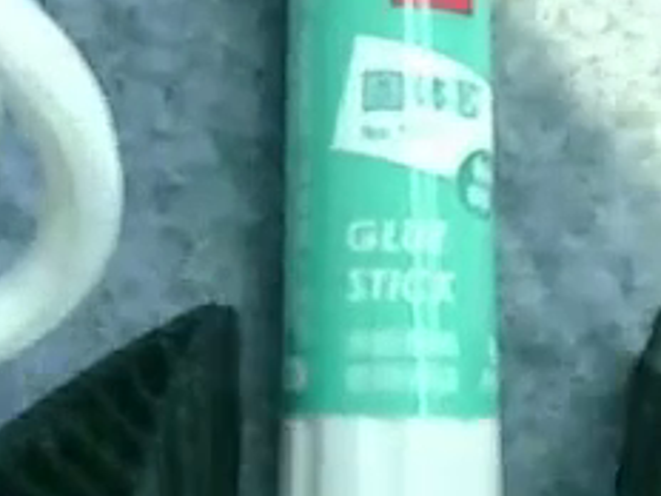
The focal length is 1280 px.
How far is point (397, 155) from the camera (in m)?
0.113
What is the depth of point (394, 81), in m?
0.115
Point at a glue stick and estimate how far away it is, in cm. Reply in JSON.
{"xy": [388, 477], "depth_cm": 10.8}
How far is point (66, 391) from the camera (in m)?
0.108
